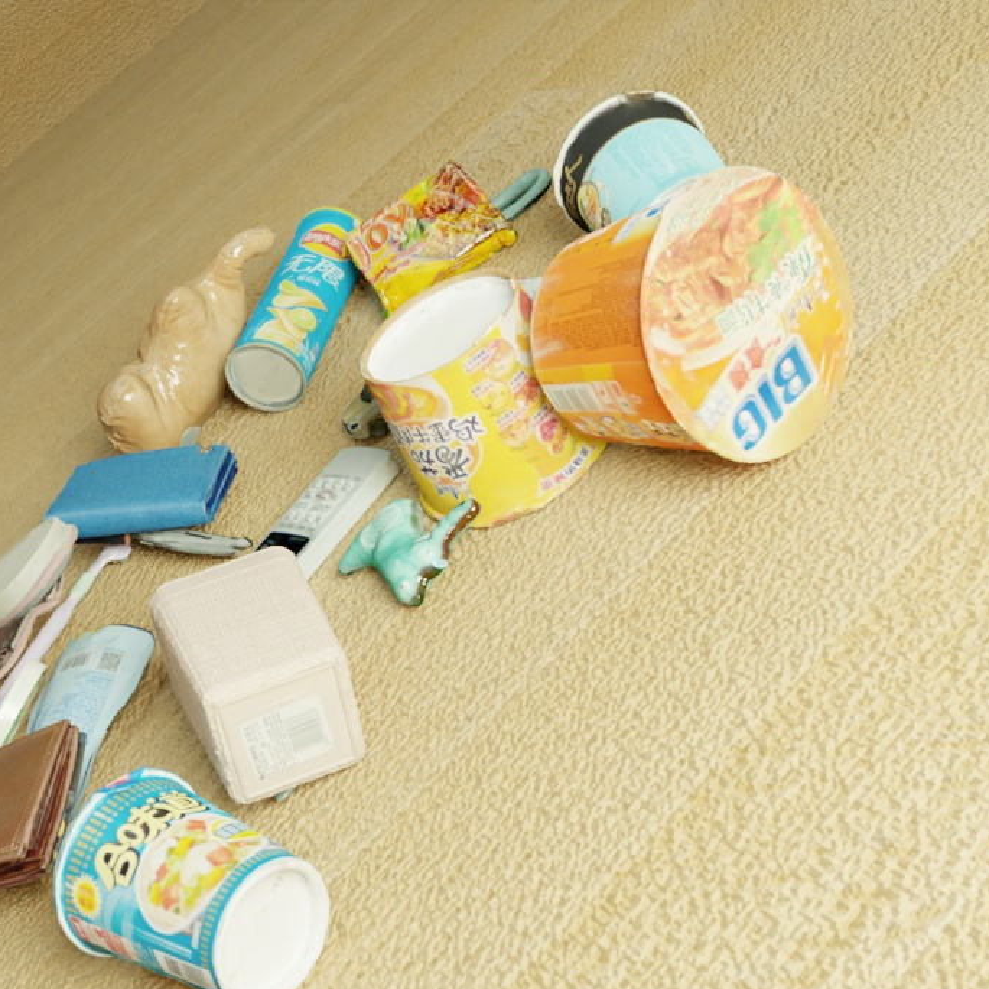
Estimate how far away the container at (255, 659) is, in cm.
72.9
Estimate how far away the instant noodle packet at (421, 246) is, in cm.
109.9
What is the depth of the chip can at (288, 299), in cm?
114.0
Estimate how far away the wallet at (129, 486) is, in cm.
102.5
